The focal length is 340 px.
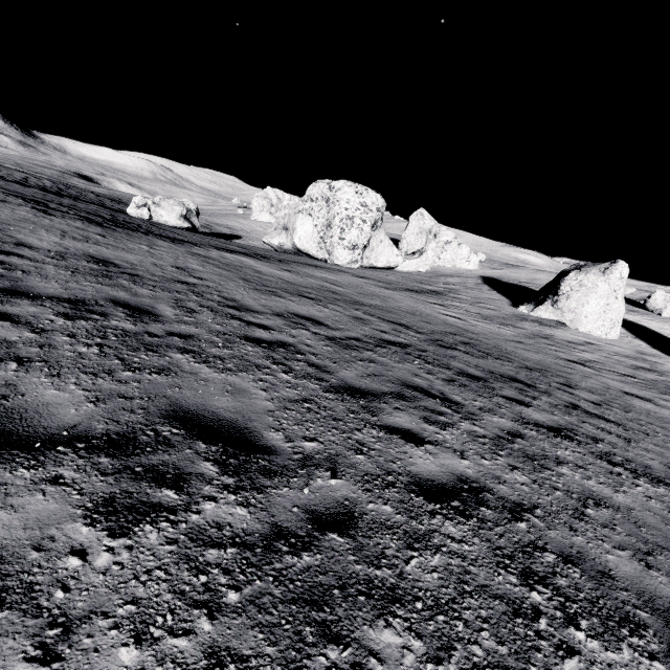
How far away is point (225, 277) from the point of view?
444 inches

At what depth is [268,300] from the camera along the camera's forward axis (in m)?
9.80

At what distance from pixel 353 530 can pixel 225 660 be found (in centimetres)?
125

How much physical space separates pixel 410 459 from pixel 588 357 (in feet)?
52.1

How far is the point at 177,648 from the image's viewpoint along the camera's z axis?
1712mm

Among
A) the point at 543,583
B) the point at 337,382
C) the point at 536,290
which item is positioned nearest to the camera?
the point at 543,583

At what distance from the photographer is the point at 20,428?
110 inches

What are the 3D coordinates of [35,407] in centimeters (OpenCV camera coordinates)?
(-276, 67, 308)

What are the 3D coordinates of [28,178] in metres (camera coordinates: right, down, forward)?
(-30.11, -15.39, 32.94)

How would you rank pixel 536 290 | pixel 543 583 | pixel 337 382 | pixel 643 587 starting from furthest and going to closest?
pixel 536 290 > pixel 337 382 > pixel 643 587 > pixel 543 583

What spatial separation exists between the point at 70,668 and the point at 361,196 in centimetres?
3117

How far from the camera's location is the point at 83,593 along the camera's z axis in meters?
1.83

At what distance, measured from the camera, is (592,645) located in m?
2.37

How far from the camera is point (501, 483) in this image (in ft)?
13.4

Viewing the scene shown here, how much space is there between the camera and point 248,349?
231 inches

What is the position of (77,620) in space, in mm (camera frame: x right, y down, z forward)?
(-1314, 1459, 1713)

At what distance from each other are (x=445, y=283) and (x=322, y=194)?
14.0 metres

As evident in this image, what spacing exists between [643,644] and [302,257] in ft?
107

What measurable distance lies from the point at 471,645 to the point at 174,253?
1402 centimetres

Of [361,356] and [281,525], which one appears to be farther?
[361,356]

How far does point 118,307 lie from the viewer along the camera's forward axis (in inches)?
239

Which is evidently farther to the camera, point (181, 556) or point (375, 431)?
point (375, 431)

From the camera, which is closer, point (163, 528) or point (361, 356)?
point (163, 528)
